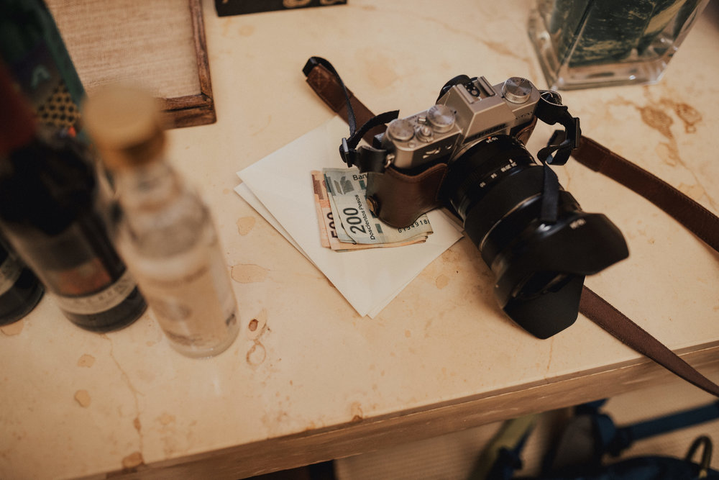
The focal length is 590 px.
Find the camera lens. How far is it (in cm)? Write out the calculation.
Pixel: (525, 237)
Opposite edges: (469, 148), (577, 311)
Span in the image = √((577 − 469)² + (311 − 148)²) = 196 px
True span ≈ 14.2 cm
Distance from the camera = focal length × true span ÷ span in the image = 590 × 14.2 ÷ 196 = 42.7 cm
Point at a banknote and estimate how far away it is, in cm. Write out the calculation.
Pixel: (333, 229)
Opposite edges: (315, 205), (420, 242)
Span in the image = √((420 − 315)² + (242 − 205)²) = 111 px
True span ≈ 9.2 cm
Distance from the camera = focal length × true span ÷ span in the image = 590 × 9.2 ÷ 111 = 48.9 cm
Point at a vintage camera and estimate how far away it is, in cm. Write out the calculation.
Pixel: (495, 192)
Opposite edges: (418, 114), (582, 287)
Span in the image = √((582 − 418)² + (287 − 114)²) = 238 px
True span ≈ 17.6 cm
Distance from the camera = focal length × true span ÷ span in the image = 590 × 17.6 ÷ 238 = 43.6 cm
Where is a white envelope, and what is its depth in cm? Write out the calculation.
Pixel: (302, 231)
Opposite edges: (261, 160), (408, 283)
Span in the image = √((408 − 261)² + (283 − 160)²) = 192 px
True span ≈ 15.7 cm
Distance from the camera = focal length × true span ÷ span in the image = 590 × 15.7 ÷ 192 = 48.2 cm
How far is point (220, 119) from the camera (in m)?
0.541
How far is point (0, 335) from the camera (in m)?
0.418
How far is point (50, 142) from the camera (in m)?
0.318
